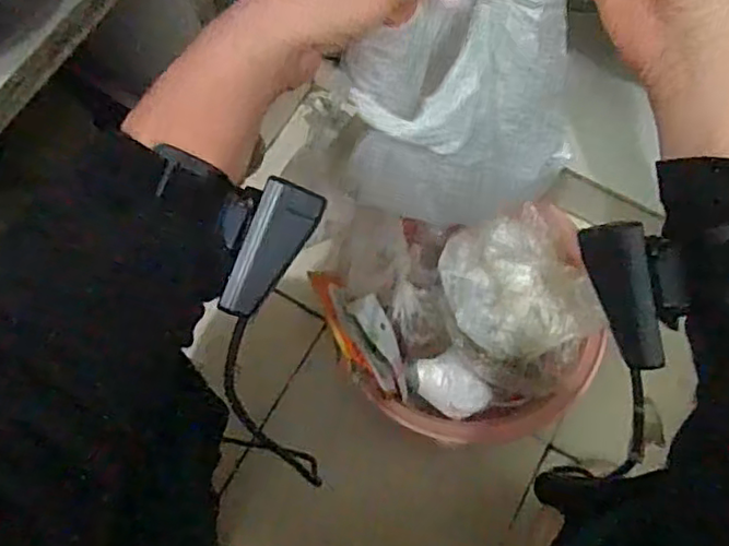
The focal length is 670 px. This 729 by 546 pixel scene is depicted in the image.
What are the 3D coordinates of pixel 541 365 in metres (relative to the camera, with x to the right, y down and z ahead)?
(0.188, 0.098, 0.697)

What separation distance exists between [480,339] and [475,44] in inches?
15.61

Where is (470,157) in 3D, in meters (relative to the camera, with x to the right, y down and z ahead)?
(0.075, -0.081, 0.458)

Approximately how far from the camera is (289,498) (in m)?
0.776

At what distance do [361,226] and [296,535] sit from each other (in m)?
0.356

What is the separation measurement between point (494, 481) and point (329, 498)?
7.50 inches

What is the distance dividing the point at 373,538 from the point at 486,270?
0.329 meters

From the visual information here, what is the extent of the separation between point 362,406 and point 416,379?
11.1 centimetres

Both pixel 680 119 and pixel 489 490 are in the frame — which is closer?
pixel 680 119

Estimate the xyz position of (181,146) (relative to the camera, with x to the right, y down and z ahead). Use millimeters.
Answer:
(-80, -56, 300)

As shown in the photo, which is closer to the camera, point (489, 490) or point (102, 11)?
point (102, 11)

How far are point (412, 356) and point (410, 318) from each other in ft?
0.137

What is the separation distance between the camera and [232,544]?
749mm

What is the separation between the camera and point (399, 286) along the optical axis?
0.713 meters

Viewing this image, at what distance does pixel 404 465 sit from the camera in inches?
31.25

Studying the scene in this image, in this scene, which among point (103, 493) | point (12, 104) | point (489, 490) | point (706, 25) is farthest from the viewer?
point (489, 490)

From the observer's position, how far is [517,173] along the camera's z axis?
1.609 ft

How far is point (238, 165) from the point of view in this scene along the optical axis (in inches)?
12.55

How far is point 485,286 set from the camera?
731 mm

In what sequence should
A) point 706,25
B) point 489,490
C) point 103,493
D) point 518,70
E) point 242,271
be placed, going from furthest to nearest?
point 489,490
point 103,493
point 518,70
point 242,271
point 706,25

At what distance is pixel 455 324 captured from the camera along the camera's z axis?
72.6 centimetres

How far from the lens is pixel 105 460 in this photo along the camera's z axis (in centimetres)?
62.0

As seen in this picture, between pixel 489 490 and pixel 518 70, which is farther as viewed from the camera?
pixel 489 490
